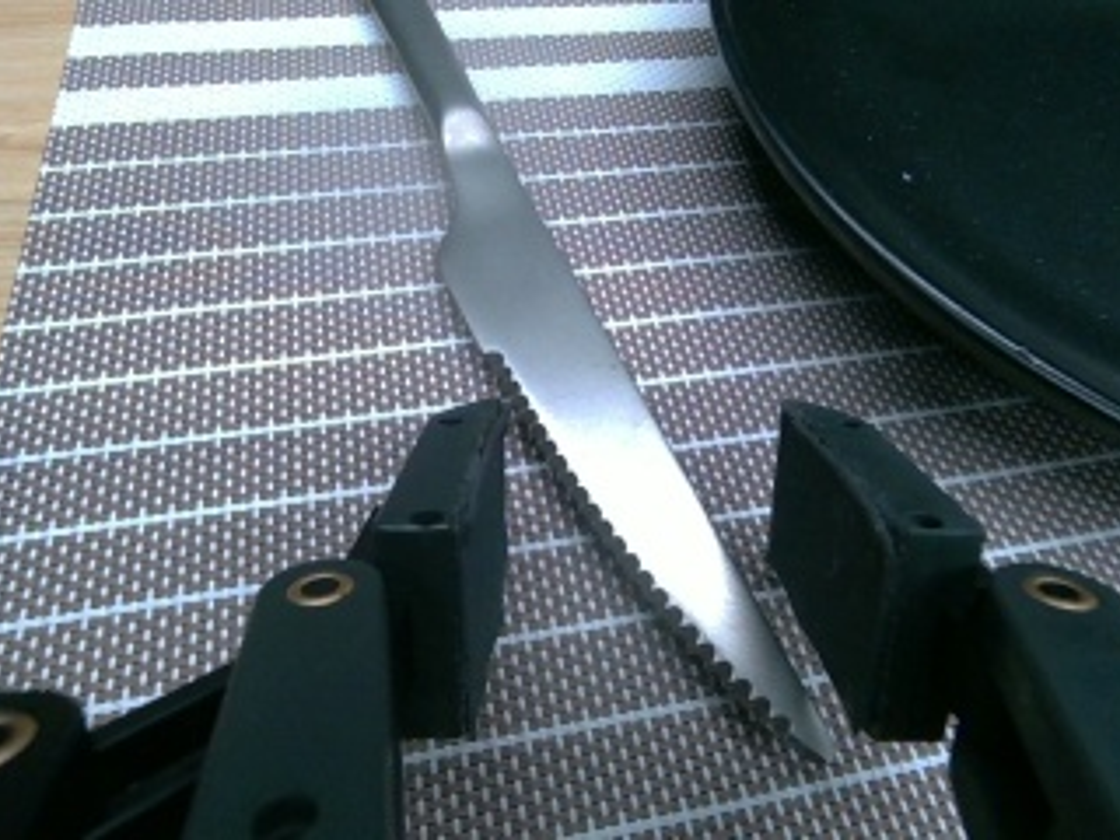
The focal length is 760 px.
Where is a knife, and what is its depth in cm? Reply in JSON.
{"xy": [544, 341], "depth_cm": 12.4}
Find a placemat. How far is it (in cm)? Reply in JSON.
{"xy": [239, 351], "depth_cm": 12.3}
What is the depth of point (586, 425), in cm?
11.6
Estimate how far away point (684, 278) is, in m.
0.138
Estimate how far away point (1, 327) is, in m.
0.122
